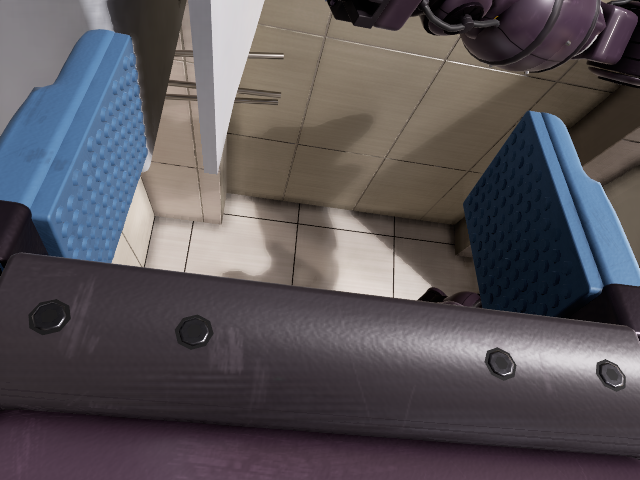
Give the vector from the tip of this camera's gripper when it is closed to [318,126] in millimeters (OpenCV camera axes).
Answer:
(-5, -267, 1123)

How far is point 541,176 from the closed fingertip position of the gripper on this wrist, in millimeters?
54

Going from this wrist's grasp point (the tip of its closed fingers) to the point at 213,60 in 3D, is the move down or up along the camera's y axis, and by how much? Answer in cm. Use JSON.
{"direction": "up", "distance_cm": 2.8}

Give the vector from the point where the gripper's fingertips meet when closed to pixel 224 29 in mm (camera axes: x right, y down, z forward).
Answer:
(-32, -38, 24)

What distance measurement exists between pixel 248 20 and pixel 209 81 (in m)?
0.05

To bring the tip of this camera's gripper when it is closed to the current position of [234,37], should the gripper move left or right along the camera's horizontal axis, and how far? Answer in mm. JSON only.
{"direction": "left", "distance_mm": 32}

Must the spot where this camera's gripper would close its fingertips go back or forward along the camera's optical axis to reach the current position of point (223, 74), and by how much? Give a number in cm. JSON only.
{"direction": "forward", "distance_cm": 4.2}

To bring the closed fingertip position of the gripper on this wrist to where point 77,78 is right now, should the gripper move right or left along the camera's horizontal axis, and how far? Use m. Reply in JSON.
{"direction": "left", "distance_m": 0.049}

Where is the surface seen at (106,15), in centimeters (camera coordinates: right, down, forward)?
(-6.1, -6.4, 13.7)

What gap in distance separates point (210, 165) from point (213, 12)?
0.09 metres

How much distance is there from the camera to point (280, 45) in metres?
0.99

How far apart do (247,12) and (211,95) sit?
4.1 cm

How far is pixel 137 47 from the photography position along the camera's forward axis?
0.17 m

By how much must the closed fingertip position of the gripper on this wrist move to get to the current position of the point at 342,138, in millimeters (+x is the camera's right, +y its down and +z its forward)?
(59, -246, 1168)

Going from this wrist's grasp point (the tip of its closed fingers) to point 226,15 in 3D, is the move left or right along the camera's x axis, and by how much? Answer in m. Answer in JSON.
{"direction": "left", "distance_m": 0.031}

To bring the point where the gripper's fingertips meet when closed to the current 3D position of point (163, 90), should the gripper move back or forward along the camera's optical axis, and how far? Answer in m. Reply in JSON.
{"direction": "forward", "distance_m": 0.096}

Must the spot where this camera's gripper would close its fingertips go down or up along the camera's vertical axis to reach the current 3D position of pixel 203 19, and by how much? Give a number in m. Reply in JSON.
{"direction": "up", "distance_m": 0.033}

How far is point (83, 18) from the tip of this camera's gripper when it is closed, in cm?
7.4

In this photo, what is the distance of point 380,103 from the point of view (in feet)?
3.75

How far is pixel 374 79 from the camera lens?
1.07 meters
